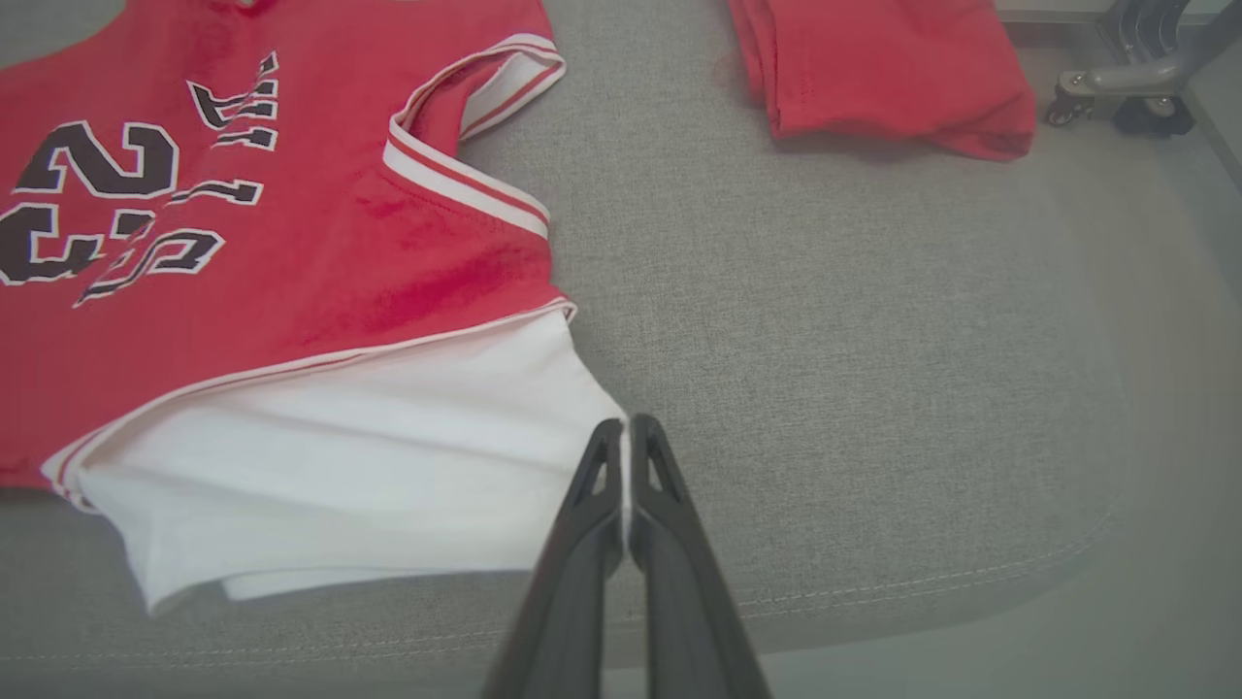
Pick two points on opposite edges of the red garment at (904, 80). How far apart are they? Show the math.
Real size: about 14.0 cm
Edge pixels: (749, 80), (1025, 80)
Apparent size = 1025 - 749 = 276 px
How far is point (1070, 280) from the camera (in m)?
0.23
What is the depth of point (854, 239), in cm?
22.3
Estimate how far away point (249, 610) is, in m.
0.18
